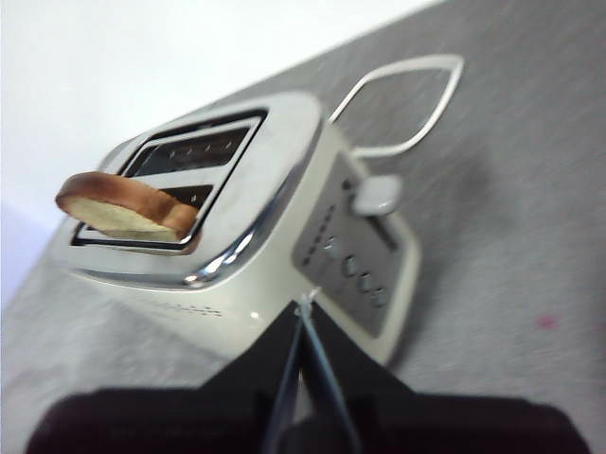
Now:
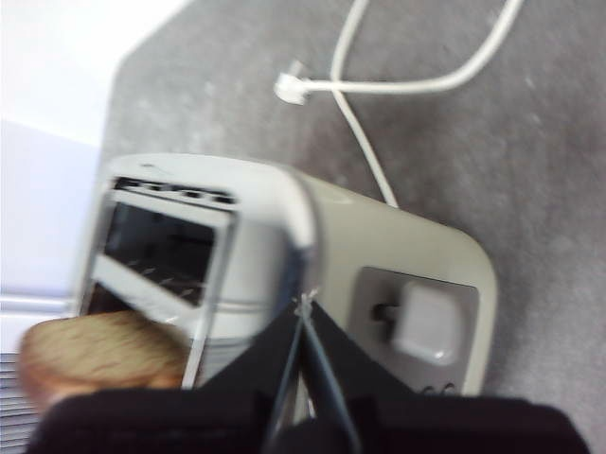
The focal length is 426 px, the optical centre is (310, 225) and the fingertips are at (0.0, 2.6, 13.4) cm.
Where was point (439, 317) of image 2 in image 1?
[386, 187]
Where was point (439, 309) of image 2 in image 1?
[386, 183]
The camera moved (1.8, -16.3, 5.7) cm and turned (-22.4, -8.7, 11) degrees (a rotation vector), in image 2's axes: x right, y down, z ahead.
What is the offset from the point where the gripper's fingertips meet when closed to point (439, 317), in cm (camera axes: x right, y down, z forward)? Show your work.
Match in image 1: (386, 187)
Lens distortion: small
With the camera's turn undone = (386, 187) rotated by (22.4, 8.7, -11) degrees = (442, -26)
Shift in y = -26 - 317 = -343 px
Pixels from centre = -26 - 225 = -251 px
Depth = (focal length × move down - pixels from centre × move ahead) / shift = (426 × (-16.3) - (-251) × 5.7) / (-343) = (-6943.8 - (-1430.7)) / (-343) = -5513.1 / (-343) = 16.1 cm
Right of the camera = (x - centre x) × depth / focal length = (439 - 310) × 16.1 / 426 = 4.9 cm
Down from the camera = (y - centre y) × depth / focal length = (317 - 225) × 16.1 / 426 = 3.5 cm
Offset = (right, down, depth) - fingertips = (4.9, 3.5, 16.1) - (0.0, 2.6, 13.4) = (4.9, 0.9, 2.7) cm
Would the fingertips close on that exact spot? no
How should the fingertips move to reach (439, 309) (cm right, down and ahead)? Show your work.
Match in image 1: (386, 183)
Lens distortion: small
With the camera's turn undone = (386, 183) rotated by (22.4, 8.7, -11) degrees = (442, -31)
Shift in y = -31 - 309 = -340 px
Pixels from centre = -31 - 225 = -256 px
Depth = (focal length × move down - pixels from centre × move ahead) / shift = (426 × (-16.3) - (-256) × 5.7) / (-340) = (-6943.8 - (-1459.2)) / (-340) = -5484.6 / (-340) = 16.1 cm
Right of the camera = (x - centre x) × depth / focal length = (439 - 310) × 16.1 / 426 = 4.9 cm
Down from the camera = (y - centre y) × depth / focal length = (309 - 225) × 16.1 / 426 = 3.2 cm
Offset = (right, down, depth) - fingertips = (4.9, 3.2, 16.1) - (0.0, 2.6, 13.4) = (4.9, 0.6, 2.7) cm
Would the fingertips close on that exact spot? no
